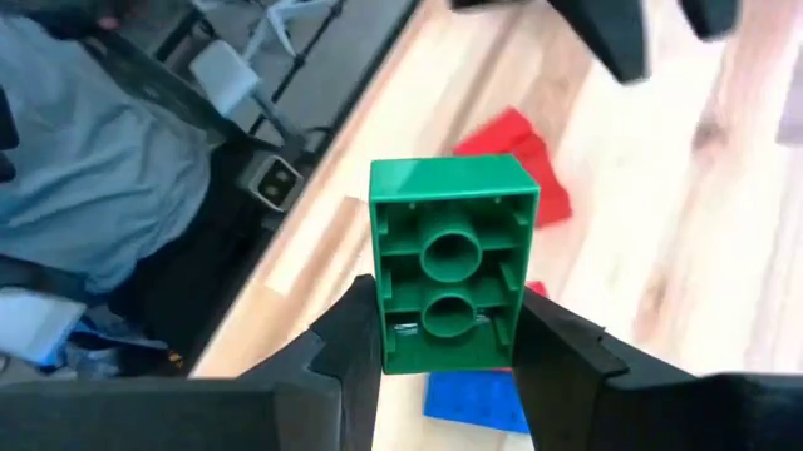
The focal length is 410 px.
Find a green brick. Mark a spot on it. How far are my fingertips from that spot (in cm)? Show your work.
Where the fingertips would meet: at (447, 298), depth ≈ 10.9 cm
Green brick: at (449, 257), depth ≈ 8.8 cm
Forward = object depth - fingertip depth = 8.8 - 10.9 = -2.1 cm
Right of the fingertips ≈ -0.1 cm
Down from the fingertips ≈ -1.2 cm
Straight-line distance = √(forward² + right² + down²) = √((-2.1)² + (-0.1)² + (-1.2)²) = 2.4 cm
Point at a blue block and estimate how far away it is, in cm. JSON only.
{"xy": [472, 396], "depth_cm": 24.4}
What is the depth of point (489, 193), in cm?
7.6
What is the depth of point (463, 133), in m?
0.374
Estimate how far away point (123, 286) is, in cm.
78.1
